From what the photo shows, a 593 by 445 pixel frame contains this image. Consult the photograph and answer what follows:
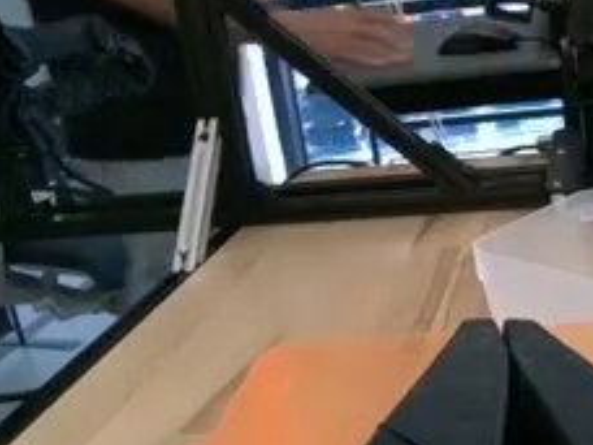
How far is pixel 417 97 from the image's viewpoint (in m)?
1.180

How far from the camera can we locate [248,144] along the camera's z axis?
823mm

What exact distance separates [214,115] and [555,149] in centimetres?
32.1

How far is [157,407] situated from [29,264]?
50.7cm

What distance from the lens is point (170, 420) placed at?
513 mm

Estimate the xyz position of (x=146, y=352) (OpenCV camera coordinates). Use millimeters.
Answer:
(-100, 90, 607)

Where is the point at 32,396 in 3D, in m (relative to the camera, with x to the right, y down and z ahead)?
(-0.165, 0.111, 0.571)

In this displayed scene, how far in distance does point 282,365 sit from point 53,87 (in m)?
0.596

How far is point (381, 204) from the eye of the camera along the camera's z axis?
2.626ft

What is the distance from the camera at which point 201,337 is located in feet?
2.012

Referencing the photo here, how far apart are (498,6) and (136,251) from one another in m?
0.484

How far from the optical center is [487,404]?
3.05 inches

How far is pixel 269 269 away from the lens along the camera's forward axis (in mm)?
720

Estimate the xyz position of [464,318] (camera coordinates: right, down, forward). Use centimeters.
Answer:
(11.5, 6.5, 56.2)

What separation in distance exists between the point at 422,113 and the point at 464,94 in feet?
0.218

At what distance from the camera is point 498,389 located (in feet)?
0.265

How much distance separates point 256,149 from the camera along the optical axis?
85.7 centimetres

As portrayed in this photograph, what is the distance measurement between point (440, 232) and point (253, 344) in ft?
0.723
